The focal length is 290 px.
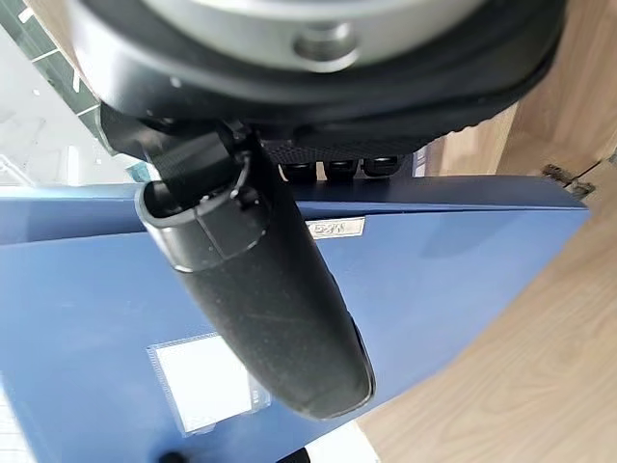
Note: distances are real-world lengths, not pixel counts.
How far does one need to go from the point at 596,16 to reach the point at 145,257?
0.801m

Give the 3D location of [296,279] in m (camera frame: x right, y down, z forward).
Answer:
(-0.002, 0.009, 0.067)

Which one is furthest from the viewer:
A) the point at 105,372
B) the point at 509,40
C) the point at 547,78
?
the point at 547,78

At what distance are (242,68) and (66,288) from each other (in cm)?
11.2

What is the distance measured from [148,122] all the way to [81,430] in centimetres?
19.0

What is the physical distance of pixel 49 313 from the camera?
0.368 feet

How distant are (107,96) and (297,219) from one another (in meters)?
0.041

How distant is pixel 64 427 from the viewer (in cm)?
15.3

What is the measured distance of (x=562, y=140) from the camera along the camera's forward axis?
610 mm

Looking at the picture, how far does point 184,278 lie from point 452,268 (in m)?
0.154

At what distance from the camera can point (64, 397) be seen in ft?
0.462

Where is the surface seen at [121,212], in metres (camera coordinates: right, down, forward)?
(-0.064, -0.010, 0.101)

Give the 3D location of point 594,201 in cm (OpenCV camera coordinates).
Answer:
(54.0, -7.5, 54.6)

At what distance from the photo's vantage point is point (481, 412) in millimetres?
447

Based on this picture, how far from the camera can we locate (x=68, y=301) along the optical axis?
112 millimetres

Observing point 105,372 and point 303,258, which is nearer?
point 303,258

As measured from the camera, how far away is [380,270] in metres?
0.149

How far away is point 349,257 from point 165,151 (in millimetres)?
96

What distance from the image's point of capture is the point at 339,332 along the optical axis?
0.079 meters

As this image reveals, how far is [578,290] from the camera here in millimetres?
489

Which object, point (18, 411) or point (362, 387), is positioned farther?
point (18, 411)

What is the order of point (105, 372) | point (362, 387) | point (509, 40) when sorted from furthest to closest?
point (105, 372), point (362, 387), point (509, 40)

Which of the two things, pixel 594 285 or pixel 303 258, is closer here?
pixel 303 258
